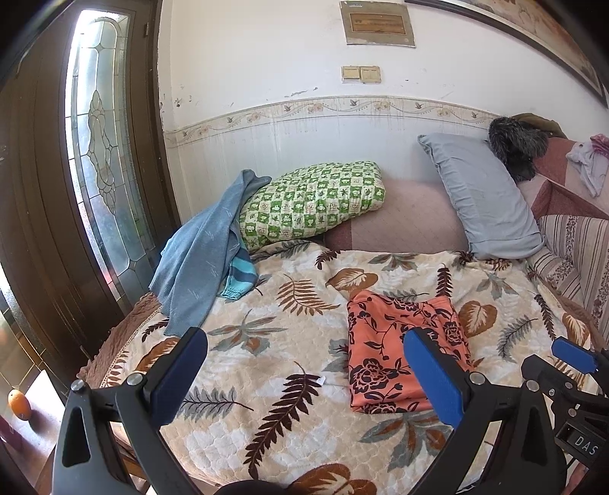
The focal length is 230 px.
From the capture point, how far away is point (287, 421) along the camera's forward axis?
304mm

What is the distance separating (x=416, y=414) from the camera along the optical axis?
0.939 ft

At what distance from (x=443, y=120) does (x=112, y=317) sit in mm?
1704

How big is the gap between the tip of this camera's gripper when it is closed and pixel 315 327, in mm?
388

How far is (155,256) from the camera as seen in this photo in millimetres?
1036

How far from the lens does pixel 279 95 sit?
875 millimetres

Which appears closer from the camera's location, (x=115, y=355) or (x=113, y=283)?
(x=115, y=355)

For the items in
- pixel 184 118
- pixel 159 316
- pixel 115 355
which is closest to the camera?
pixel 115 355

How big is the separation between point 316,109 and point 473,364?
1.076 m

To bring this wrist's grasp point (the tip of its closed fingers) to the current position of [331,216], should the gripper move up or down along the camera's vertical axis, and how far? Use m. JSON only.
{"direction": "up", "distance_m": 0.179}

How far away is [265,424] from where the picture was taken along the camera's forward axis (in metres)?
0.299

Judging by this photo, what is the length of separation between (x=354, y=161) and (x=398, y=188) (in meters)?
0.263

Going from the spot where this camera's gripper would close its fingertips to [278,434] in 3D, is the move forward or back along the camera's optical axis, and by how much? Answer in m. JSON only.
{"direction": "forward", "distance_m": 0.154}

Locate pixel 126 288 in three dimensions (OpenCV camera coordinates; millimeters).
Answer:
(-816, 121, 851)

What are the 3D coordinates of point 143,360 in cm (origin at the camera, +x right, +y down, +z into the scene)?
(-35.8, 22.0, 39.8)

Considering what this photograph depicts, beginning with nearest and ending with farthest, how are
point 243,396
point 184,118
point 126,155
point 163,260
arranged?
point 243,396, point 163,260, point 126,155, point 184,118

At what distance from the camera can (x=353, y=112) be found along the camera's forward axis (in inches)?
33.87

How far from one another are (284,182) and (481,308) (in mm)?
764

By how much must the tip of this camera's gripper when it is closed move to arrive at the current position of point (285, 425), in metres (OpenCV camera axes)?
(-0.028, 0.218, 0.169)

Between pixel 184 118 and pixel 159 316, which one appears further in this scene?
pixel 184 118

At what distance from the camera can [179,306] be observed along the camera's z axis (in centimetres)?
55.7

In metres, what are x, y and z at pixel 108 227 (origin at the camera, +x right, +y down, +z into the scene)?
(-0.840, -0.148, 0.740)

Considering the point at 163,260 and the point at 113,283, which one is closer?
the point at 163,260

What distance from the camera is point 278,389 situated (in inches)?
14.14

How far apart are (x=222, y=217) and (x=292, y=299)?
348 mm

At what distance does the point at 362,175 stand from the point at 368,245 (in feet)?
0.805

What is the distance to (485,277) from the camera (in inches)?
21.81
